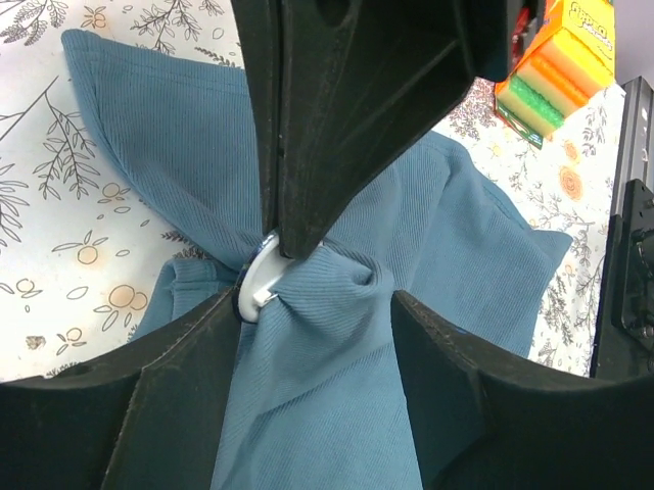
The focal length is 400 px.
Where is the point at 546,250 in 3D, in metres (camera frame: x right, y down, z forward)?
(0.166, 0.001, 0.290)

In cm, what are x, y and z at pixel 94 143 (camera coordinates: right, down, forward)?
(-11.0, -5.2, 19.5)

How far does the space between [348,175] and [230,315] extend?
5.9 centimetres

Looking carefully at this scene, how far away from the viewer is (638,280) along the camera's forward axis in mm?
386

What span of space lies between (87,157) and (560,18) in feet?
1.225

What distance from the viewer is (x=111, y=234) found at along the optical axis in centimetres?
18.8

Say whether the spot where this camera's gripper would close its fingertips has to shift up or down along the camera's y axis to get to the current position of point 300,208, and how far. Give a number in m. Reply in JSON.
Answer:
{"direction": "up", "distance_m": 0.030}

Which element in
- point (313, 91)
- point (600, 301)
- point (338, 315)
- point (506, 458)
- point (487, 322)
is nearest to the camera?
point (506, 458)

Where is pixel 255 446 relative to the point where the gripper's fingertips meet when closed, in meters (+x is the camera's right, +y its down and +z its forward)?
(-0.028, 0.075, 0.038)

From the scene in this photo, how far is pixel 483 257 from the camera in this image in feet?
0.943

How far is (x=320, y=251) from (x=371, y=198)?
128 mm

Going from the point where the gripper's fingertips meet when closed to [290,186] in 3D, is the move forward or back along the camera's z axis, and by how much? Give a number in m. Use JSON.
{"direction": "back", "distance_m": 0.036}

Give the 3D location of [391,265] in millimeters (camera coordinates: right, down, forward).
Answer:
(47, 11, 256)

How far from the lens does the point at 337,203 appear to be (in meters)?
0.131

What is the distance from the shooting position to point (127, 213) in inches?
7.64

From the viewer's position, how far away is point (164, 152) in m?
0.210

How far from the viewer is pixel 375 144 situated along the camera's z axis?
0.128 metres

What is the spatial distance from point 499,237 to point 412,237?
0.069 m

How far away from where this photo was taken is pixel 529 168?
0.366 m

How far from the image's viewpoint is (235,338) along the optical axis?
0.452ft

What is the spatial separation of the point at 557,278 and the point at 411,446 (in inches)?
8.24

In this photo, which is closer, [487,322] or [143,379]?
[143,379]

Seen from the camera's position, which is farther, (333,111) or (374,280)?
(374,280)

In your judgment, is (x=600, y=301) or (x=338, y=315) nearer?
(x=338, y=315)

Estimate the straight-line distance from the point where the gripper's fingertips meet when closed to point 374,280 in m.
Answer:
0.026

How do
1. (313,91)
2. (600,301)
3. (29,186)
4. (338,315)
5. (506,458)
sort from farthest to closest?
(600,301), (29,186), (338,315), (313,91), (506,458)

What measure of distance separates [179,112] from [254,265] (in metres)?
0.136
